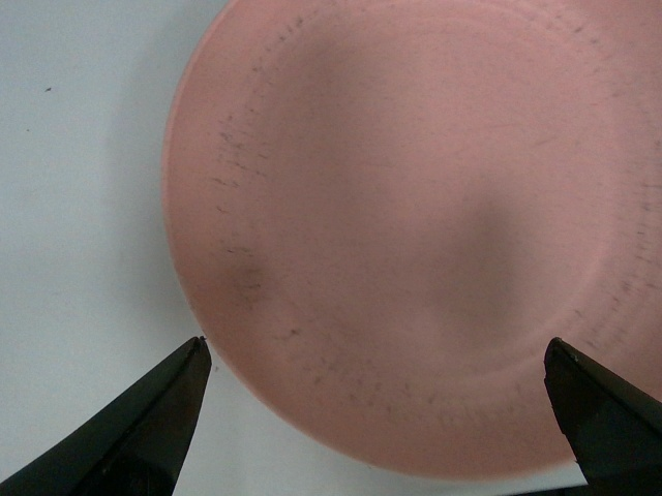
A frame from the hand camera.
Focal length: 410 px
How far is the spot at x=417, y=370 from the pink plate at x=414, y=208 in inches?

Just about 2.6 inches.

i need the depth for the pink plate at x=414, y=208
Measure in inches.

It's about 6.9 inches away.

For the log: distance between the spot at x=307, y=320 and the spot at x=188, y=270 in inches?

I get 2.0 inches.

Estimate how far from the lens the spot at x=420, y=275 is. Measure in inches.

Roughly 6.8 inches from the viewpoint.

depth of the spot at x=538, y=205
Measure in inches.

6.9 inches or so.

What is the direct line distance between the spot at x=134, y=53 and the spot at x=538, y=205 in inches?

My estimate is 7.7 inches.

